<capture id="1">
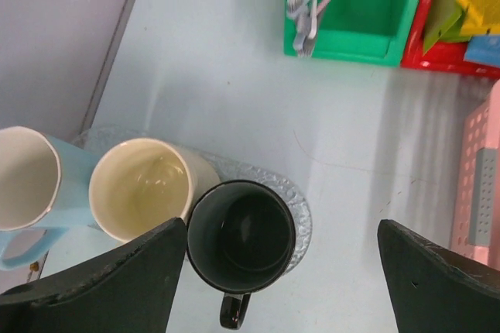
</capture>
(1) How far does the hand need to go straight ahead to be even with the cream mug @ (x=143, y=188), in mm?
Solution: 148 mm
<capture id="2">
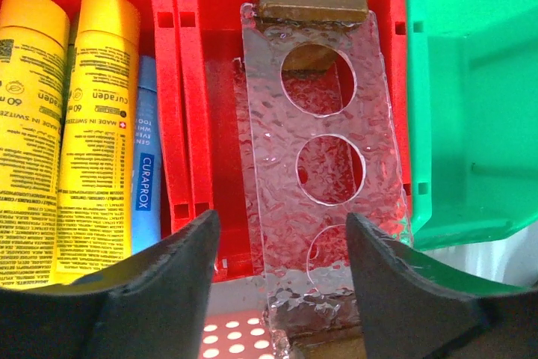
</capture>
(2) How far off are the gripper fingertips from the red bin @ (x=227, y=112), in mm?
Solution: 109 mm
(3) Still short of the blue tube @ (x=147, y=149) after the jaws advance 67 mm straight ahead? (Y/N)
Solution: N
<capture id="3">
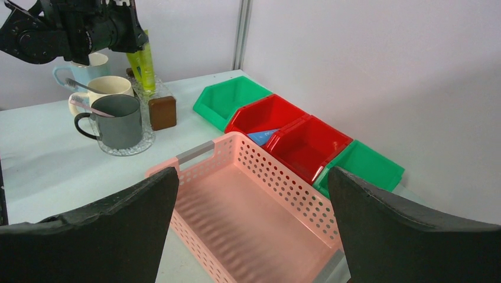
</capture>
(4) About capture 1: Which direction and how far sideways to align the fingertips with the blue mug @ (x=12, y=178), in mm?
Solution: 231 mm to the left
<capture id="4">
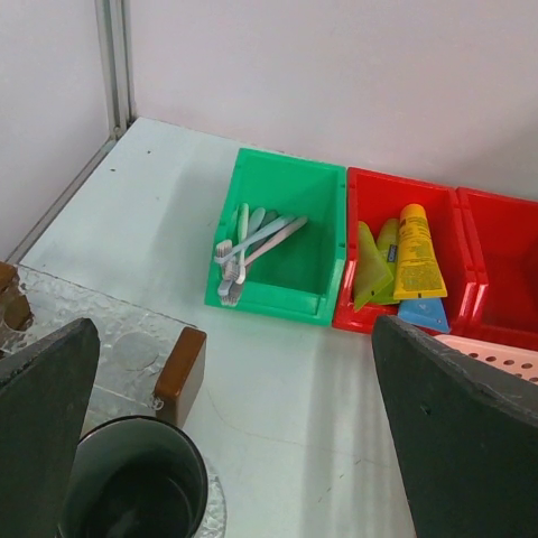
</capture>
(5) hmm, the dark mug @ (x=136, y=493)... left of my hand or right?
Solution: left
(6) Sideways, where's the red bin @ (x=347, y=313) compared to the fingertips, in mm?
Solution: 102 mm to the right
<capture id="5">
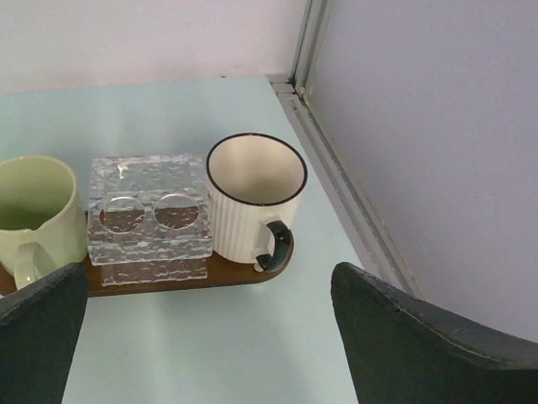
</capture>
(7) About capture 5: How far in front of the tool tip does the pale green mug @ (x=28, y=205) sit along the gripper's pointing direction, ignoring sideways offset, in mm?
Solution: 176 mm
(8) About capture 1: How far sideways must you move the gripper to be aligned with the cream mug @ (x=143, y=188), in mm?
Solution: 150 mm to the left
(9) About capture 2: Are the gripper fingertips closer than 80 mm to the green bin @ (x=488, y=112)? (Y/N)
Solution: N
